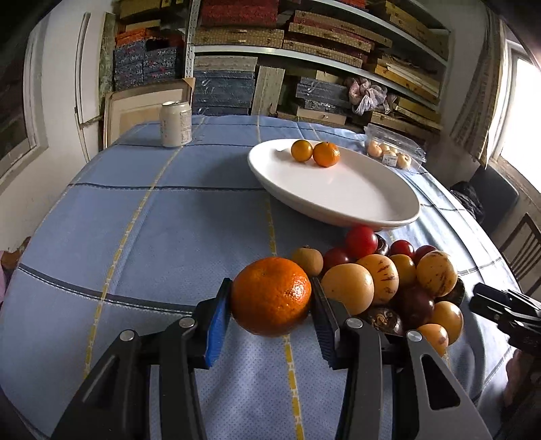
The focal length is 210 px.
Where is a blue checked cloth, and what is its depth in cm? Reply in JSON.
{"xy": [186, 214], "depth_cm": 22.0}
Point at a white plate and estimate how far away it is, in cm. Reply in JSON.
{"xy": [355, 191], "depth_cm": 29.9}
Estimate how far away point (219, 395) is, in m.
0.101
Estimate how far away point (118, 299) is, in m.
0.133
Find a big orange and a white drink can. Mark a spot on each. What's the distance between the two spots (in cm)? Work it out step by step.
Big orange: pixel (271, 290), depth ≈ 9.7 cm
White drink can: pixel (175, 113), depth ≈ 30.4 cm
Offset in the image plane ≈ 29.6 cm
Depth offset = 30.4 - 9.7 = 20.7 cm
Straight-line distance = √(offset in the image plane² + depth offset²) = √(29.6² + 20.7²) = 36.1 cm
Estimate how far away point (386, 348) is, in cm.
6.5
